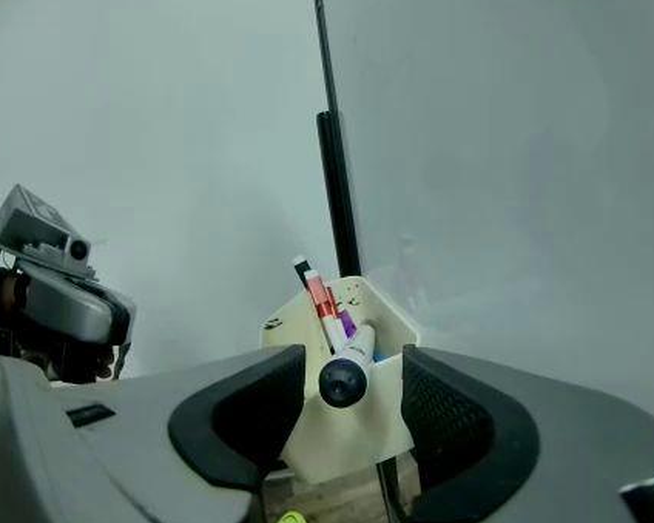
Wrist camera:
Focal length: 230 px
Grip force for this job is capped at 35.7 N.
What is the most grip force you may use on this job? 35.7 N
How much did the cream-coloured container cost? Can't tell from the photo.
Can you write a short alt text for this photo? A robot gripper's two dark-padded fingers reach toward a cream holder of markers against a pale, plain background.
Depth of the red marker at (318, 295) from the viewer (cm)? 20.2 cm
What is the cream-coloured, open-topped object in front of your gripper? It is a holder with markers in it.
